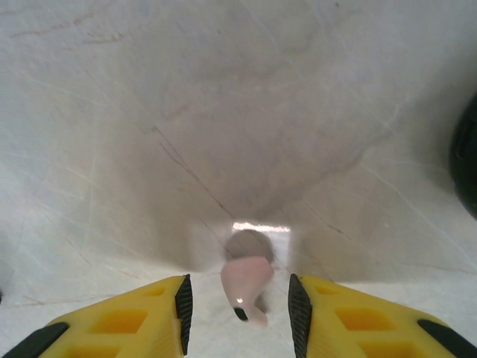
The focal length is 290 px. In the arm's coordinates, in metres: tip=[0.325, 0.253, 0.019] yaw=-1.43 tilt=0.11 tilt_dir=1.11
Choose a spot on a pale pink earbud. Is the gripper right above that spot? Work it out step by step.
Pale pink earbud: pixel (246, 276)
Where the gripper would land: (239, 290)
Gap right in the picture: about 0.003 m
Gap up in the picture: about 0.006 m
Picture right, in the arm's axes = (cos(yaw), sin(yaw)) = (cos(-1.43), sin(-1.43)) = (0.140, -0.990)
Picture up, in the arm's axes = (-sin(yaw), cos(yaw)) = (0.990, 0.140)
Move = gap right * picture right + gap up * picture up = 0.003 * (0.140, -0.990) + 0.006 * (0.990, 0.140) = (0.006, -0.002) m
Target = tip + move = (0.325, 0.253) + (0.006, -0.002) = (0.331, 0.251) m
Distance to move = sqrt(0.006^2 + (-0.002)^2) = 0.006 m
Lined up (within 0.02 m)? 0.006 < 0.02, so yes
